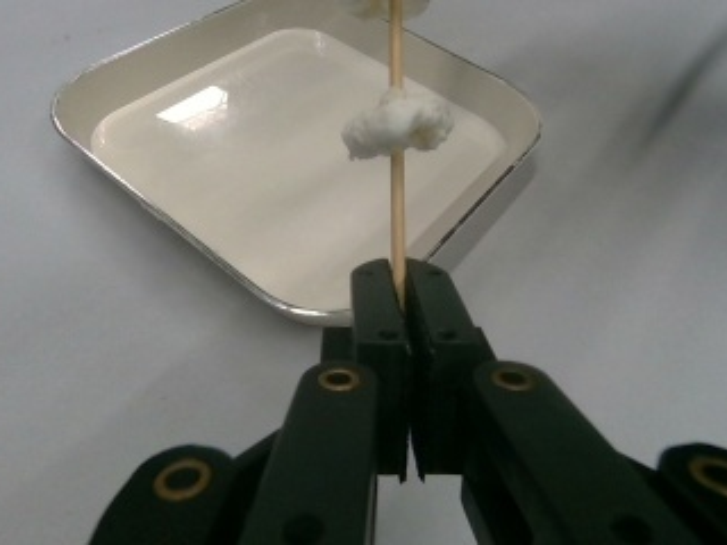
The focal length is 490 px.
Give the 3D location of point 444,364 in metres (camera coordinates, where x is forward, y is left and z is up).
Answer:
(0.075, -0.012, -0.014)

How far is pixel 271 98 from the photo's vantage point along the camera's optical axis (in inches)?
8.52

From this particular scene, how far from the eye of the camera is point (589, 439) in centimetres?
5.8

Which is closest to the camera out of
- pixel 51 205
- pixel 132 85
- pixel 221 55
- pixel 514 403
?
pixel 514 403

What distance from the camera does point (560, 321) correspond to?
17.1 centimetres

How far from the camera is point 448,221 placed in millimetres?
188

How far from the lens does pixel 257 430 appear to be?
0.443ft

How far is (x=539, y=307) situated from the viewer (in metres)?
0.173

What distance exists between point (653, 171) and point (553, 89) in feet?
0.213

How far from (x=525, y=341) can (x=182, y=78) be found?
7.10 inches

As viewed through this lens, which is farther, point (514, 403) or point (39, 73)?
point (39, 73)

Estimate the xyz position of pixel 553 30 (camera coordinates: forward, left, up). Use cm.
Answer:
(29.2, -11.1, 14.2)

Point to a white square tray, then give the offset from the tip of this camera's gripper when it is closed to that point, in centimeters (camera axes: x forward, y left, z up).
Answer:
[248, 194], offset (6.8, 4.8, 3.7)

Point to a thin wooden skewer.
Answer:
[398, 194]

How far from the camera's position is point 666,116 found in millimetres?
253

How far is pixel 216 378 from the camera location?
14.2 centimetres

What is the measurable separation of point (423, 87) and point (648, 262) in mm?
124

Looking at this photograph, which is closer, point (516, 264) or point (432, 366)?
point (432, 366)
